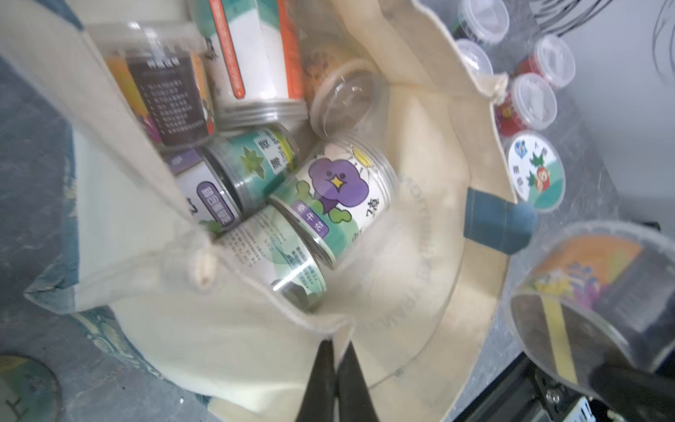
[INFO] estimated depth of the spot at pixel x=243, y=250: 159 mm
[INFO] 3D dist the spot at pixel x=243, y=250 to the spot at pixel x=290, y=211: 39 mm
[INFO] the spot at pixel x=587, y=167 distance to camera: 428 mm
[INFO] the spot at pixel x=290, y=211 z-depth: 172 mm
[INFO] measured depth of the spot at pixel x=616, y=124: 450 mm
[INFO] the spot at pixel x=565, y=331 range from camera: 118 mm
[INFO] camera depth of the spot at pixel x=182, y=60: 150 mm
